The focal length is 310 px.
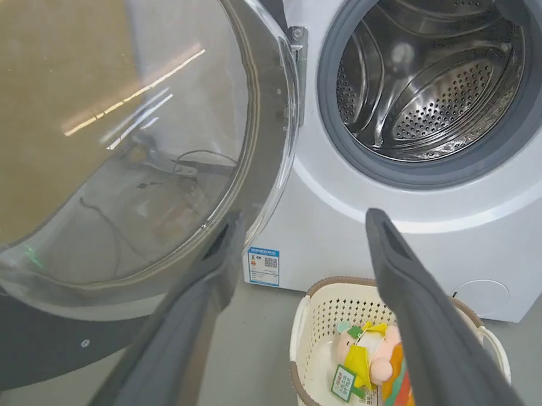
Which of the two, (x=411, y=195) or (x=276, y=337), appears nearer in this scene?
(x=411, y=195)

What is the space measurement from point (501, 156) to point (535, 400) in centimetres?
44.3

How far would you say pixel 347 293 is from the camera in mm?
548

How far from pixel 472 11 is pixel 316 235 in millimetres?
572

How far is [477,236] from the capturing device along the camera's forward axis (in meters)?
0.486

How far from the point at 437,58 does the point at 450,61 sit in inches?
1.25

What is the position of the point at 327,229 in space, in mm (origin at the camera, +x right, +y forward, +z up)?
(105, 561, -50)

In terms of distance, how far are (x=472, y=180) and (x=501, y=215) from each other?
0.258ft

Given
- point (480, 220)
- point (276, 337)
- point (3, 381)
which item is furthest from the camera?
point (276, 337)

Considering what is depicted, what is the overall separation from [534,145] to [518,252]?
198 mm

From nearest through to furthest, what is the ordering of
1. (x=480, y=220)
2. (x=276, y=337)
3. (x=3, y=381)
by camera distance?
(x=3, y=381)
(x=480, y=220)
(x=276, y=337)

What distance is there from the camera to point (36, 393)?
21.91 inches

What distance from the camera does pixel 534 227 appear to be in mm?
449

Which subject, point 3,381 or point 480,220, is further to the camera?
point 480,220

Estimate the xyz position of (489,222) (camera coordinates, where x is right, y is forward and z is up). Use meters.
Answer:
(0.367, 0.467, -0.034)

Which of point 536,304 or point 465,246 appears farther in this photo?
point 536,304

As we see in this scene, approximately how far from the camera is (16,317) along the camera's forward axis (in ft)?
0.803

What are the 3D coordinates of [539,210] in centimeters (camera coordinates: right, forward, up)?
(43.3, 43.3, -1.3)

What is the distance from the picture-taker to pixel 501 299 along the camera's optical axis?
1.790ft

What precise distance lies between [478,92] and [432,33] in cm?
17.4

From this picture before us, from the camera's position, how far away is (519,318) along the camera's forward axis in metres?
0.566

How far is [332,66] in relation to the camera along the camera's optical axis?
42.7cm

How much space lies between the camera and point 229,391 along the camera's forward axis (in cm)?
54.0
